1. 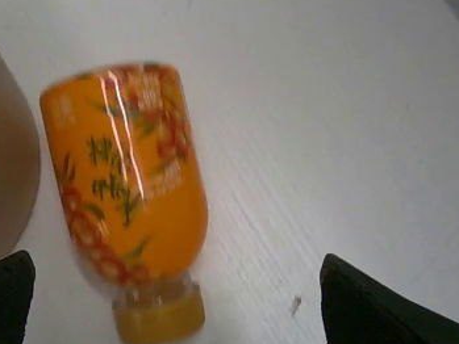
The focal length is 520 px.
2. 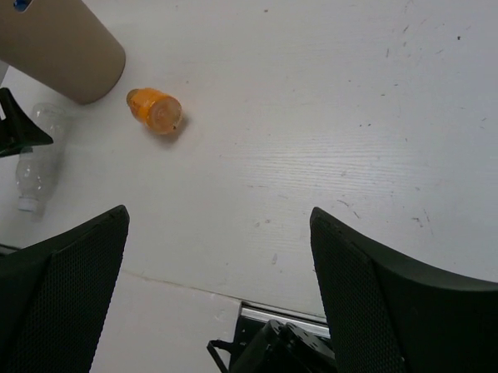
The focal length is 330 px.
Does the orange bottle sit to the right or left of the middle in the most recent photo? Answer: Left
